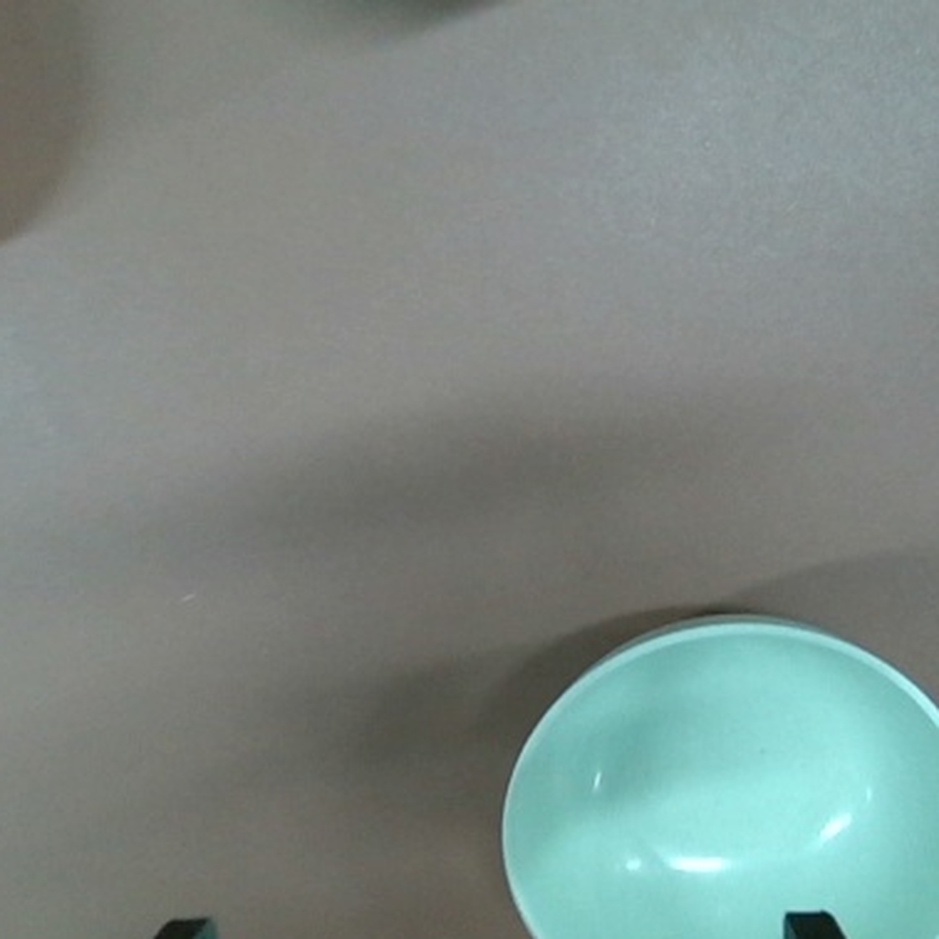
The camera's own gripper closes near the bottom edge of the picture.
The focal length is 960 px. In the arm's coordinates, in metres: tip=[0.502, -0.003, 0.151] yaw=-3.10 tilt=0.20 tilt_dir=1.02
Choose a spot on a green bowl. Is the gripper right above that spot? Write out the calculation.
Green bowl: pixel (744, 823)
Spot straight below the gripper: (582, 628)
Error right in the picture ~ 0.054 m
Error up in the picture ~ -0.068 m
Picture right, in the arm's axes = (cos(yaw), sin(yaw)) = (cos(-3.10), sin(-3.10)) = (-0.999, -0.042)
Picture up, in the arm's axes = (-sin(yaw), cos(yaw)) = (0.042, -0.999)
Move = error right * picture right + error up * picture up = 0.054 * (-0.999, -0.042) + (-0.068) * (0.042, -0.999) = (-0.057, 0.066) m
Goal = tip + move = (0.502, -0.003) + (-0.057, 0.066) = (0.445, 0.063) m
Length of the move = sqrt((-0.057)**2 + 0.066**2) = 0.087 m
Lined up (within 0.02 m)? 0.087 >= 0.02, so no
